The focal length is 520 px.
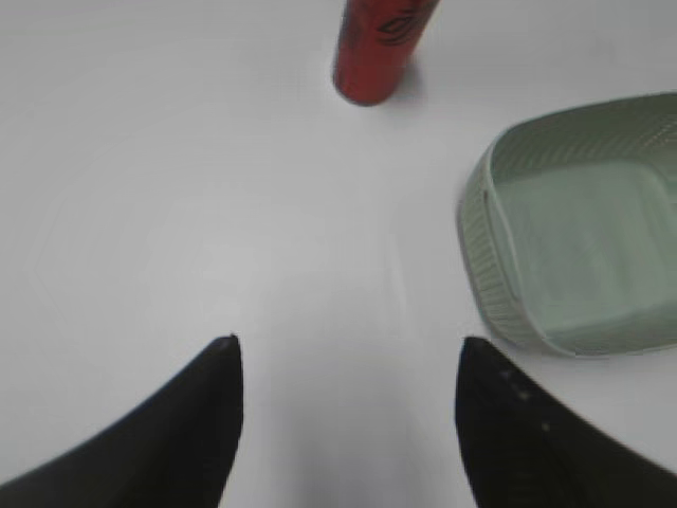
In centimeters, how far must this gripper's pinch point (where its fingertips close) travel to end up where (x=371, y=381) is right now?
24.4

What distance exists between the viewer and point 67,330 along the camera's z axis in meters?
0.339

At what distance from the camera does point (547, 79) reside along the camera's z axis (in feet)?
1.391

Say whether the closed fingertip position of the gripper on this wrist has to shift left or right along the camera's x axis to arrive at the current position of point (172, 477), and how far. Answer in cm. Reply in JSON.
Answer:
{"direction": "left", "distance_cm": 2.7}

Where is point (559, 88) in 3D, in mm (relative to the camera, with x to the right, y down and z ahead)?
(176, -122, 423)

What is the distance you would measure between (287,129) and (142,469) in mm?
339

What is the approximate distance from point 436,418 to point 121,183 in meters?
0.271

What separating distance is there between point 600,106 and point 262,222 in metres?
0.229

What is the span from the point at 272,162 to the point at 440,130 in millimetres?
132

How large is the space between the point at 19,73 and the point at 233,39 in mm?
153

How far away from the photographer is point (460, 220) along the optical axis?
389mm

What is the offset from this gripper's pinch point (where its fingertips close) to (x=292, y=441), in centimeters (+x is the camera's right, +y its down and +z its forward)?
(-3.4, 10.0, 22.1)

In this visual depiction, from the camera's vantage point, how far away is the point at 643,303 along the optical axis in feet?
1.268

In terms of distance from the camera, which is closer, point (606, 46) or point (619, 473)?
point (619, 473)

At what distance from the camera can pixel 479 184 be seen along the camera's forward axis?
0.312 m

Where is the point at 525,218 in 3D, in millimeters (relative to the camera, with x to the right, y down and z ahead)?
(138, -16, 390)

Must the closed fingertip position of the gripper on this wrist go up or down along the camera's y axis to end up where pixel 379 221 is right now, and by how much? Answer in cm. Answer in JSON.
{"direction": "up", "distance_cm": 4.5}

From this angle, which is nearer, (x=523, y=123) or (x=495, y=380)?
(x=495, y=380)

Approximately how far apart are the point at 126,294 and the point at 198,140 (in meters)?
0.120

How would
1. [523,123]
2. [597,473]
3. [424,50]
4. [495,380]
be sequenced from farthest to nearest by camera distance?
[424,50], [523,123], [495,380], [597,473]

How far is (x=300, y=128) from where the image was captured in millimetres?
391

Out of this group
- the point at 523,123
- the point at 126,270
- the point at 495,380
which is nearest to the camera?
the point at 495,380

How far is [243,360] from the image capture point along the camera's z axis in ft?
1.144

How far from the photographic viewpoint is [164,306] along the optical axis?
1.148ft

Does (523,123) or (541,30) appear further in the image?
(541,30)

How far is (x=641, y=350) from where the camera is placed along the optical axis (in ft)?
0.979

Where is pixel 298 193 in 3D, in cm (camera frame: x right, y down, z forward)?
(-3.1, -3.4, 37.9)
